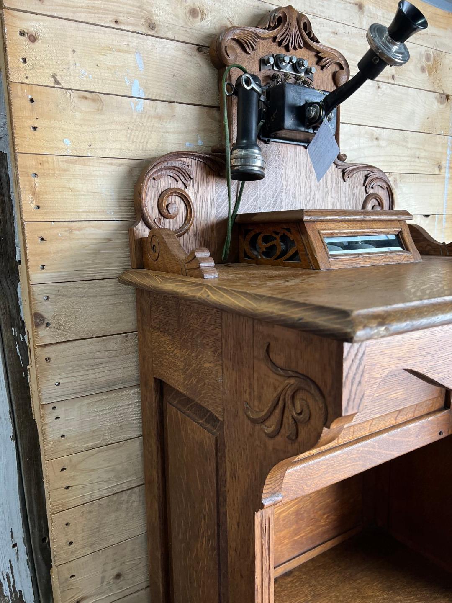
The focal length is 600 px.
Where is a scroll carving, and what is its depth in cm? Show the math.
Position in the image: (283, 36)
Edge pixels: (220, 35), (344, 57)
Apparent size = sqrt((344 - 220)^2 + (57 - 35)^2) = 126 px
True size ≈ 18.4 cm
Depth = focal length * true size / apparent size = 600 * 18.4 / 126 = 87.6 cm
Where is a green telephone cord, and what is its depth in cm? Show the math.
Position in the image: (228, 164)
Edge pixels: (227, 258), (230, 65)
Apparent size = sqrt((230 - 227)^2 + (258 - 65)^2) = 193 px
True size ≈ 27.1 cm
Depth = focal length * true size / apparent size = 600 * 27.1 / 193 = 84.2 cm
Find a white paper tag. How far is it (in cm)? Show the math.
Position in the image: (323, 150)
Edge pixels: (319, 181), (326, 120)
Apparent size = sqrt((326 - 319)^2 + (181 - 120)^2) = 61 px
True size ≈ 9.3 cm
Depth = focal length * true size / apparent size = 600 * 9.3 / 61 = 91.5 cm
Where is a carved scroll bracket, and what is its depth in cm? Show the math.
Position in the image: (174, 201)
Edge pixels: (140, 267), (198, 153)
Apparent size = sqrt((198 - 140)^2 + (267 - 153)^2) = 128 px
True size ≈ 17.6 cm
Depth = focal length * true size / apparent size = 600 * 17.6 / 128 = 82.5 cm
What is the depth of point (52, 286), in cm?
79.7
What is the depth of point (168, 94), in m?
0.843
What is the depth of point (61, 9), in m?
0.764
